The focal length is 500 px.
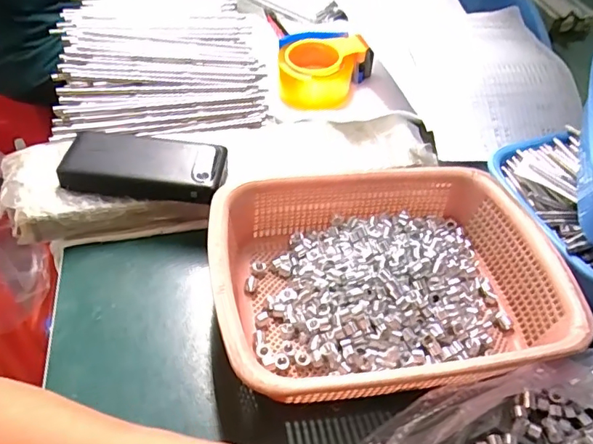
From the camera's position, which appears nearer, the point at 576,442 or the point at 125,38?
the point at 576,442

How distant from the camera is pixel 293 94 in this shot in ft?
2.232

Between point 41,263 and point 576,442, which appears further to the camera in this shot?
point 41,263

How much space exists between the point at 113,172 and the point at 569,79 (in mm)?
600

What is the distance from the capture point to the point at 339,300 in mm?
438

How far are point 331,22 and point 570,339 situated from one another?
2.160ft

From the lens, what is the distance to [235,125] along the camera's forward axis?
587mm

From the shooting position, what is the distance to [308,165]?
1.945ft

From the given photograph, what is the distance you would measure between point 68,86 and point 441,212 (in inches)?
17.34

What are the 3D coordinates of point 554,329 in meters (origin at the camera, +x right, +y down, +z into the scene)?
(0.212, 0.089, 0.414)

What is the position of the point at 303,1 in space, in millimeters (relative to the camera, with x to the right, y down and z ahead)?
(13, -413, 936)

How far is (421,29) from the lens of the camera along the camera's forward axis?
74.1cm

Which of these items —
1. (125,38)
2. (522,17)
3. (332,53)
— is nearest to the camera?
(125,38)

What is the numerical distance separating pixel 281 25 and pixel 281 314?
1.998 ft

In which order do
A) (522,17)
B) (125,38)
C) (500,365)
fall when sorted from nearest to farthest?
(500,365), (125,38), (522,17)

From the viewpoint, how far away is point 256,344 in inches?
16.36

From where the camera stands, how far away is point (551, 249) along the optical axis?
443 millimetres

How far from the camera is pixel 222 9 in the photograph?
0.849 meters

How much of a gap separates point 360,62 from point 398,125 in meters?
0.145

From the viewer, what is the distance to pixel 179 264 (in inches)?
19.29

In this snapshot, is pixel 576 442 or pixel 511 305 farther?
pixel 511 305

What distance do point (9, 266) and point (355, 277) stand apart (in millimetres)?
767

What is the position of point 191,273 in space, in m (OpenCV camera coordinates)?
(-0.100, 0.049, 0.477)
